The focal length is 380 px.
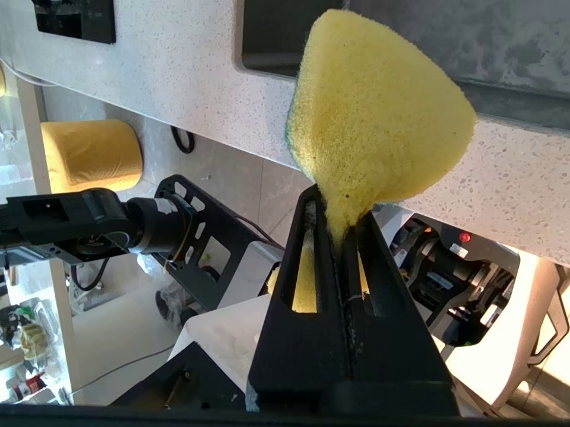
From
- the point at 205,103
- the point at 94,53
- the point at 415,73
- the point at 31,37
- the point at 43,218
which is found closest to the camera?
the point at 415,73

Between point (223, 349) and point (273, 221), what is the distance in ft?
4.535

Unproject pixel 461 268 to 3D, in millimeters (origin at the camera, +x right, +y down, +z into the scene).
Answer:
(469, 147, 1003)

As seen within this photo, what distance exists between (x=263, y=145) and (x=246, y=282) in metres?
0.199

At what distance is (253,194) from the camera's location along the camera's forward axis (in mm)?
1736

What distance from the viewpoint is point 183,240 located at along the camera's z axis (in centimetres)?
60.6

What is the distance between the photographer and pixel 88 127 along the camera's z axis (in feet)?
6.770

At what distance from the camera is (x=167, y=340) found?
5.613 feet

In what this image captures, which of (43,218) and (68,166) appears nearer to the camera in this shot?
(43,218)

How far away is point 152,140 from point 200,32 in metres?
1.774

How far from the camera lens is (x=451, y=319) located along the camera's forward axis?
1.073 m

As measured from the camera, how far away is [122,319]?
1797 mm

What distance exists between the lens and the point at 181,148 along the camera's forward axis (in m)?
1.988

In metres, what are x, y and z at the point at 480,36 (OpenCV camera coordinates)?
(0.252, -0.229, 0.485)

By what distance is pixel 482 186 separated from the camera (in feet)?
1.062

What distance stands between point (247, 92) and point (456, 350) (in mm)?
919

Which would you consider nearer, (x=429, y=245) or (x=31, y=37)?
(x=31, y=37)

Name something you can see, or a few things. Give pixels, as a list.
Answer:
- sponge (376, 112)
